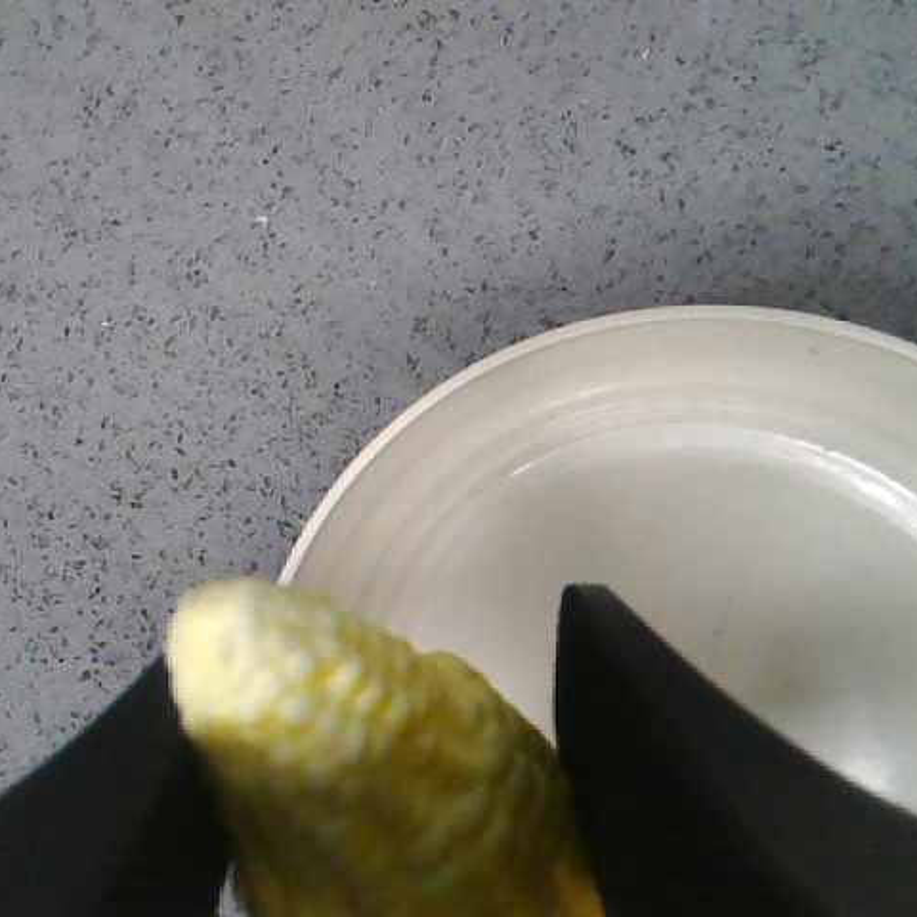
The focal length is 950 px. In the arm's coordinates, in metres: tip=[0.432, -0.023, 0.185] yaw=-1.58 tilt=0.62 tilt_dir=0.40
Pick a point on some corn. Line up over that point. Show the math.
Corn: at (386, 788)
Where the gripper would land: (404, 656)
Offset right in the image ≈ 0.005 m
Offset up in the image ≈ -0.010 m
Image right, in the arm's axes = (cos(yaw), sin(yaw)) = (cos(-1.58), sin(-1.58)) = (-0.009, -1.000)
Image up, in the arm's axes = (-sin(yaw), cos(yaw)) = (1.000, -0.009)
Move = offset right × image right + offset up × image up = 0.005 × (-0.009, -1.000) + (-0.010) × (1.000, -0.009) = (-0.010, -0.005) m
Goal = tip + move = (0.432, -0.023) + (-0.010, -0.005) = (0.422, -0.028) m
Distance to move = √((-0.010)² + (-0.005)²) = 0.011 m
Already lined up (within 0.02 m)? 0.011 < 0.02, so yes
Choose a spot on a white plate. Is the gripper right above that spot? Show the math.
White plate: at (801, 491)
Where the gripper would land: (404, 656)
Offset right in the image ≈ 0.063 m
Offset up in the image ≈ 0.031 m
Image right, in the arm's axes = (cos(yaw), sin(yaw)) = (cos(-1.58), sin(-1.58)) = (-0.009, -1.000)
Image up, in the arm's axes = (-sin(yaw), cos(yaw)) = (1.000, -0.009)
Move = offset right × image right + offset up × image up = 0.063 × (-0.009, -1.000) + 0.031 × (1.000, -0.009) = (0.030, -0.063) m
Goal = tip + move = (0.432, -0.023) + (0.030, -0.063) = (0.462, -0.086) m
Distance to move = √(0.030² + (-0.063)²) = 0.070 m
Lined up (within 0.02 m)? 0.070 ≥ 0.02, so no
